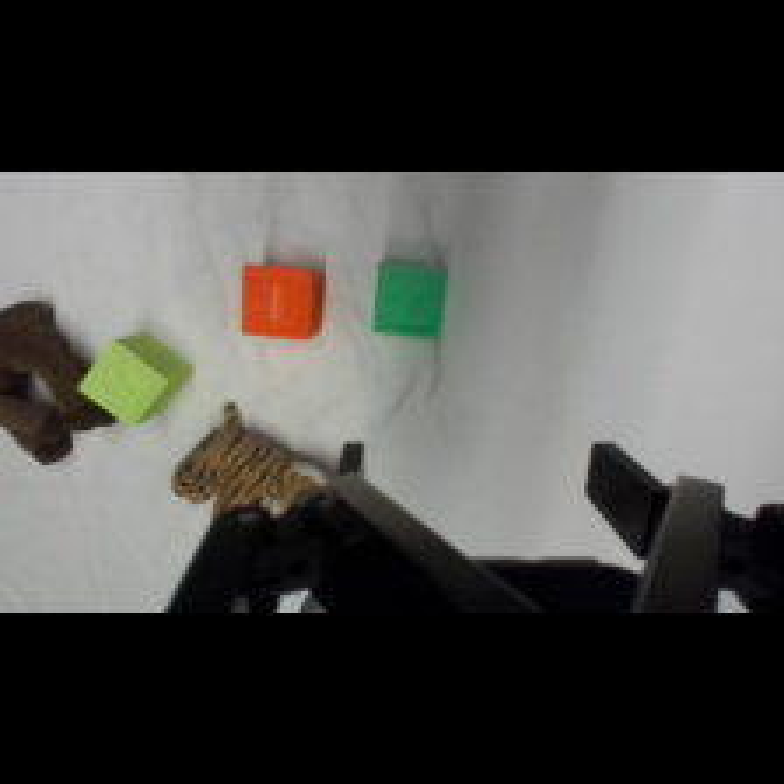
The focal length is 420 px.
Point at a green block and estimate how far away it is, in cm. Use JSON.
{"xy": [134, 379], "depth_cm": 34.8}
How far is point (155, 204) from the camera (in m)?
0.362
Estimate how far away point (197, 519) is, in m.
0.431
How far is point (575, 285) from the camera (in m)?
0.379
